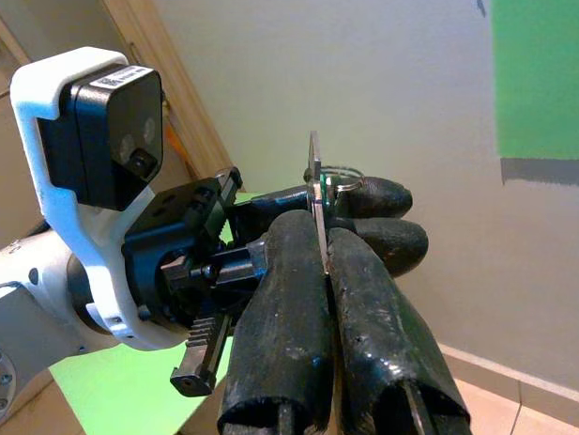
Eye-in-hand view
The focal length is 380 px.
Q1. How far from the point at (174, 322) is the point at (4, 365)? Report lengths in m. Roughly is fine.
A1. 0.09

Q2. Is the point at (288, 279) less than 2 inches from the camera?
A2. No

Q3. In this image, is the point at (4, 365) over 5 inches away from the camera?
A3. Yes

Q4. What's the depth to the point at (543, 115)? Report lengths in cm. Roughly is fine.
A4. 46

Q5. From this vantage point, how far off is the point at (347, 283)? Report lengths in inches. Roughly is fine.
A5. 3

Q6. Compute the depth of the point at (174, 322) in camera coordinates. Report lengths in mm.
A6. 143

